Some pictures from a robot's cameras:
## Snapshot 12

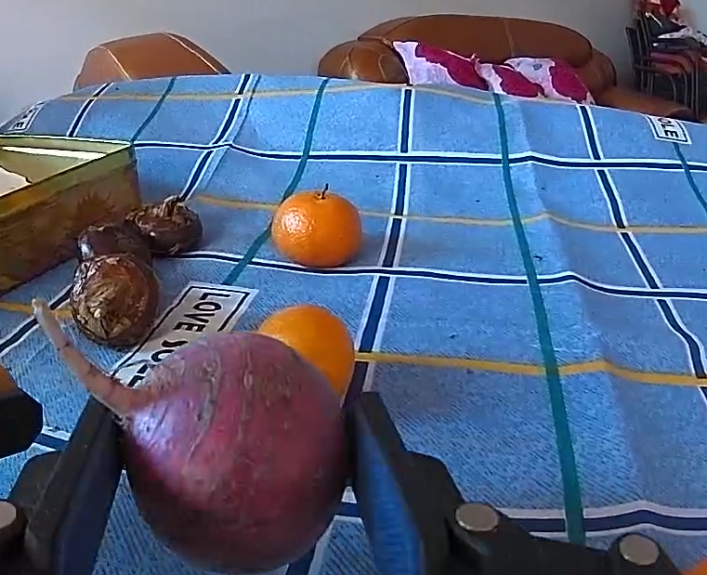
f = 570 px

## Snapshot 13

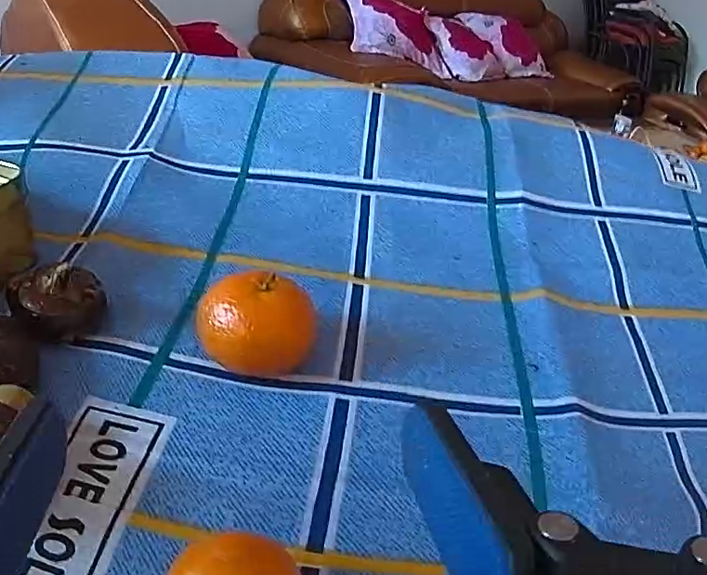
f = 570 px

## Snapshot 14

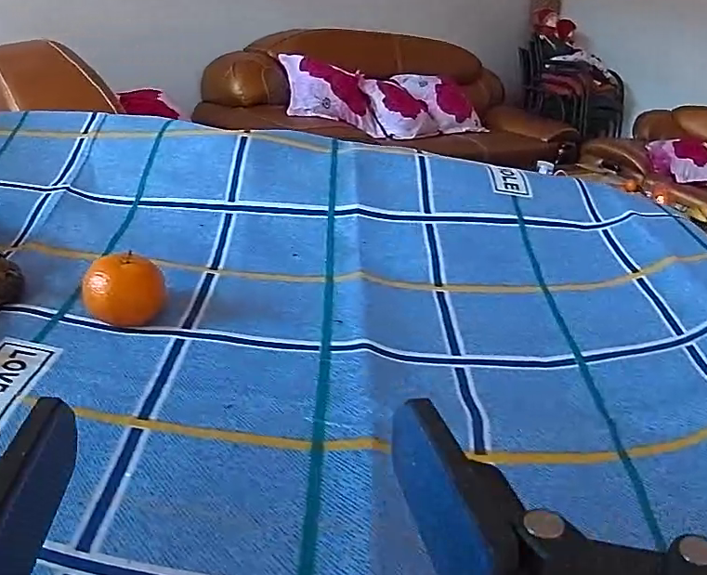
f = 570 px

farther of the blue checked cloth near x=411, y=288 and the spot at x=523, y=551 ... The blue checked cloth near x=411, y=288.
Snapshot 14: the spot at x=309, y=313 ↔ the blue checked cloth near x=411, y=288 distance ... 77 mm.
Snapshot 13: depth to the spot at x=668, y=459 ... 215 mm.
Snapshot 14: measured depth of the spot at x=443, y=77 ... 3233 mm.
